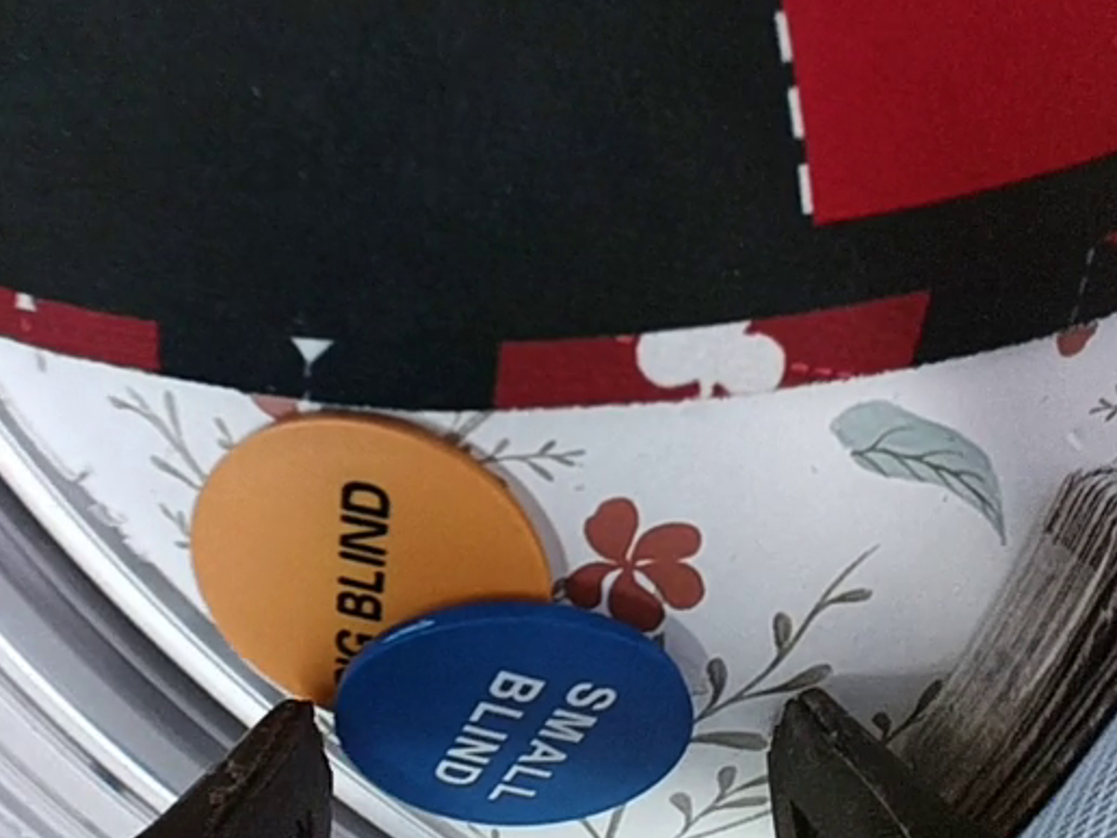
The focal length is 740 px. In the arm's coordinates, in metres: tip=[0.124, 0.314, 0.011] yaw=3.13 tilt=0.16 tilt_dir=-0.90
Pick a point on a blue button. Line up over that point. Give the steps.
Blue button: pixel (501, 711)
Going straight down, the gripper lands at: (550, 737)
Gap right in the picture ~ -0.006 m
Gap up in the picture ~ 0.007 m
Picture right, in the arm's axes = (cos(yaw), sin(yaw)) = (cos(3.13), sin(3.13)) = (-1.000, 0.012)
Picture up, in the arm's axes = (-sin(yaw), cos(yaw)) = (-0.012, -1.000)
Move = gap right * picture right + gap up * picture up = -0.006 * (-1.000, 0.012) + 0.007 * (-0.012, -1.000) = (0.006, -0.007) m
New position = tip + move = (0.124, 0.314) + (0.006, -0.007) = (0.130, 0.307) m
Length of the move = sqrt(0.006**2 + (-0.007)**2) = 0.009 m
Lined up before the move (within 0.02 m)? 0.009 < 0.02, so yes
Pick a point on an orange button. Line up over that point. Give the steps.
Orange button: pixel (343, 527)
Going straight down, the gripper lands at: (550, 737)
Gap right in the picture ~ -0.024 m
Gap up in the picture ~ 0.034 m
Picture right, in the arm's axes = (cos(yaw), sin(yaw)) = (cos(3.13), sin(3.13)) = (-1.000, 0.012)
Picture up, in the arm's axes = (-sin(yaw), cos(yaw)) = (-0.012, -1.000)
Move = gap right * picture right + gap up * picture up = -0.024 * (-1.000, 0.012) + 0.034 * (-0.012, -1.000) = (0.024, -0.034) m
New position = tip + move = (0.124, 0.314) + (0.024, -0.034) = (0.148, 0.280) m
Length of the move = sqrt(0.024**2 + (-0.034)**2) = 0.042 m
Lined up before the move (within 0.02 m)? 0.042 >= 0.02, so no
